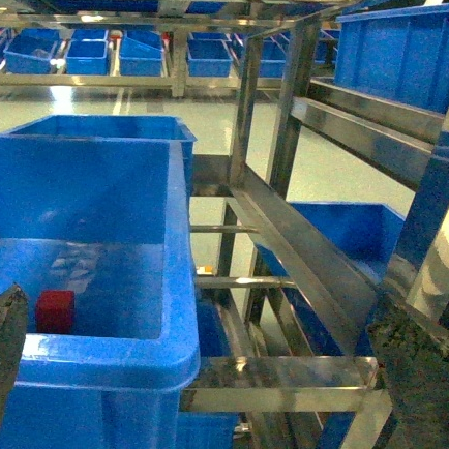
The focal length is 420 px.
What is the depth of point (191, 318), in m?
0.204
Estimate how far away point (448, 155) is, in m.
0.305
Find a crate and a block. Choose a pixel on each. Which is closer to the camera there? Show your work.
Crate: at (112, 351), depth: about 18.0 cm
Block: at (55, 311), depth: about 43.4 cm
Compare the depths: 18.0 < 43.4
Answer: crate
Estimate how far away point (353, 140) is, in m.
0.662
